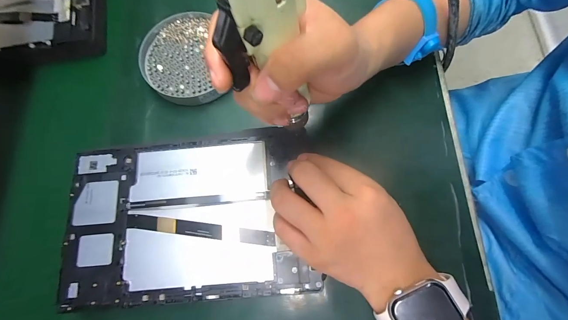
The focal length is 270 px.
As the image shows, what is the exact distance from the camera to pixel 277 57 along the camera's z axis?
0.145 m

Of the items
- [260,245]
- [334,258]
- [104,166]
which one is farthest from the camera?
[104,166]

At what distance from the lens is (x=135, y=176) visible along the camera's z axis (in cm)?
27.4

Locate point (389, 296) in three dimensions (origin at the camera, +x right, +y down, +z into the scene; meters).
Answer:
(0.082, 0.106, 0.208)

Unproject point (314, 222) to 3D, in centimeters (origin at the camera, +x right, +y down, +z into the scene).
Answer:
(2.3, 4.7, 20.1)

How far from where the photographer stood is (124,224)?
0.260 meters

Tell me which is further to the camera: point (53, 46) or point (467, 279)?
point (53, 46)

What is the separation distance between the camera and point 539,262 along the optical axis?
282mm

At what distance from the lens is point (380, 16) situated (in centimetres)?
22.2

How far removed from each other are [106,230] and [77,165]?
3.00 inches

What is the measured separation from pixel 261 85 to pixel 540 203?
0.303 metres

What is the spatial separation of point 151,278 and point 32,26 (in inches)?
13.67

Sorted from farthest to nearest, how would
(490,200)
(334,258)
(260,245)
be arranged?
(490,200)
(260,245)
(334,258)

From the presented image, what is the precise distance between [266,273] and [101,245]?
0.159 m

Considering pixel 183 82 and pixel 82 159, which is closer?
pixel 82 159

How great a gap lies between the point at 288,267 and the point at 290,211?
0.213ft

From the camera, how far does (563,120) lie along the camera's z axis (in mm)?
238

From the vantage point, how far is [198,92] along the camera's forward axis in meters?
0.313

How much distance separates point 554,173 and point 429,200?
4.28 inches

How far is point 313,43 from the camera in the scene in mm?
149

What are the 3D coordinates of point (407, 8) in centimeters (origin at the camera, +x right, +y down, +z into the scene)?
(10.6, -13.0, 22.9)

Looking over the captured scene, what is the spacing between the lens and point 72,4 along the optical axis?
345mm

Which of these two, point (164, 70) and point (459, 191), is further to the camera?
point (164, 70)
